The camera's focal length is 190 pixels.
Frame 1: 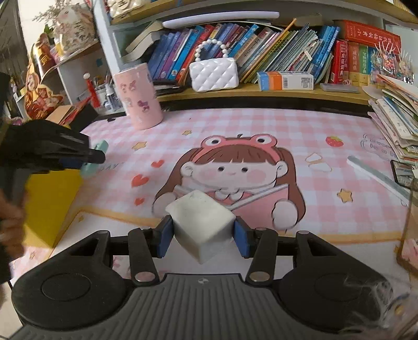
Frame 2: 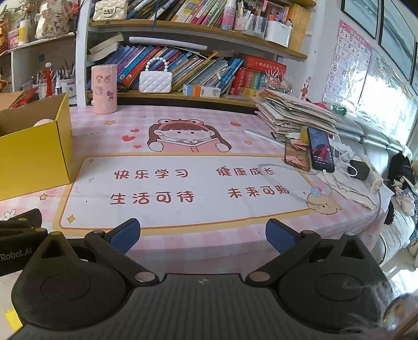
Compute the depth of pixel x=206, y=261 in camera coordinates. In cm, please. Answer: 25.3 cm.
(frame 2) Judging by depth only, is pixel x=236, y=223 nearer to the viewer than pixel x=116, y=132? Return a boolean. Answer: True
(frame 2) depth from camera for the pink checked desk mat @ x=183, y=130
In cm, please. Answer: 53.8 cm.
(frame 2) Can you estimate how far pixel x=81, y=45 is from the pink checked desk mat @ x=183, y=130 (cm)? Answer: 51.2 cm.
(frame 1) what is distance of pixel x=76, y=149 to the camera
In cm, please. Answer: 14.8 cm.
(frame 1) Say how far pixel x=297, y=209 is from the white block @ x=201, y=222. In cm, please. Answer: 15.2 cm.
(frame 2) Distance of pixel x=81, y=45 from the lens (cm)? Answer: 48.7 cm.
